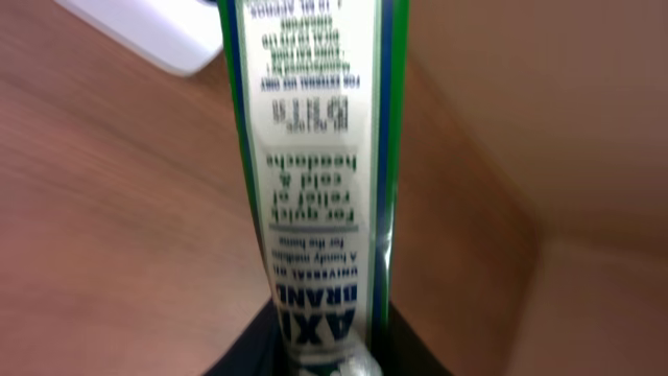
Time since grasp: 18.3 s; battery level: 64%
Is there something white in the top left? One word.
Yes
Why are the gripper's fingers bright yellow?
They aren't yellow; the gripper's fingers are black.
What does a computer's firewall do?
A firewall filters network traffic to block unwanted connections.
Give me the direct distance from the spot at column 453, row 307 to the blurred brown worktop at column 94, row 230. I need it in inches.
18.3 inches
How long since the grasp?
It has been 18.3 s since the grasp.
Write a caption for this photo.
A narrow printed box appears upside down in a gripper above a blurred brown surface.
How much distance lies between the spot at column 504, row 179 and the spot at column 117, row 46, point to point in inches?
21.9 inches
